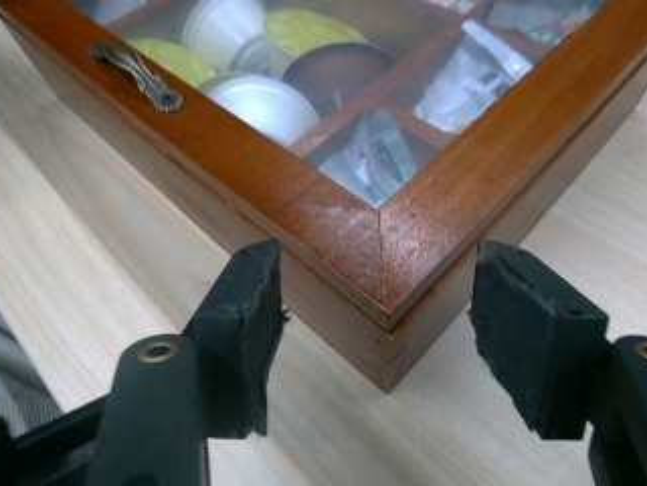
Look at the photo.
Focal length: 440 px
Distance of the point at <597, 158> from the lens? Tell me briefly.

The point at <597, 158> appears at a camera distance of 198 mm.

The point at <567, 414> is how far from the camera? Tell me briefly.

From the viewpoint of this photo, the point at <567, 414> is 71 mm away.

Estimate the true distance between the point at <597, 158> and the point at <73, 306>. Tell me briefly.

The Euclidean distance from the point at <597, 158> to the point at <73, 306> measures 239 mm.

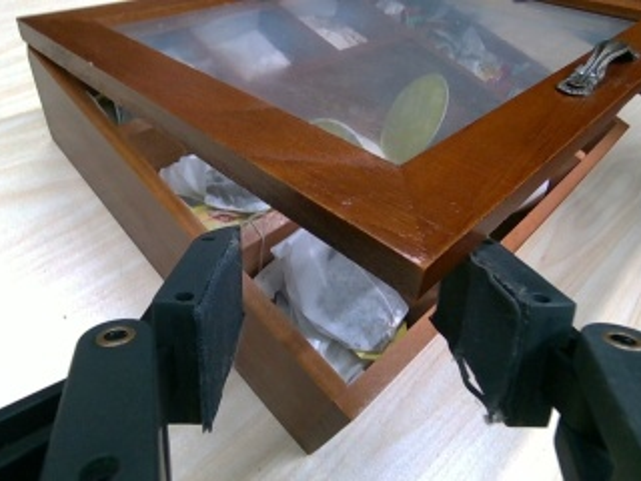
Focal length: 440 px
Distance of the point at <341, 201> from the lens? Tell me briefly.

The point at <341, 201> appears at a camera distance of 85 mm.

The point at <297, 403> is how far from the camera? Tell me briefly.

From the viewpoint of this photo, the point at <297, 403> is 138 mm away.

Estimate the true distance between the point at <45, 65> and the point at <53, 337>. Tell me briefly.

The Euclidean distance from the point at <45, 65> to the point at <53, 337> measures 110 mm.

